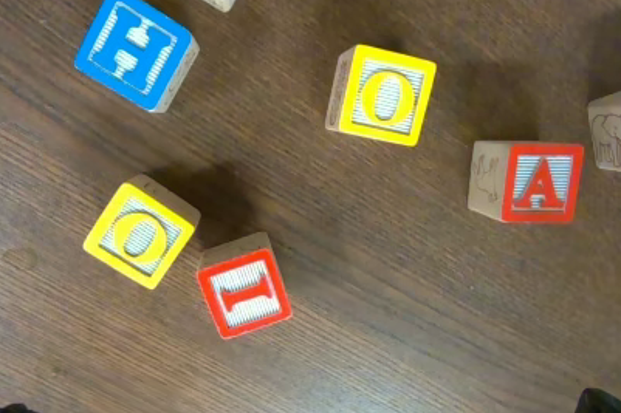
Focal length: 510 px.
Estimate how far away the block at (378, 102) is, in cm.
17.4
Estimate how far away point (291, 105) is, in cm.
20.5
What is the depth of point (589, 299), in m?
0.240
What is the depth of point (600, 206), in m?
0.228
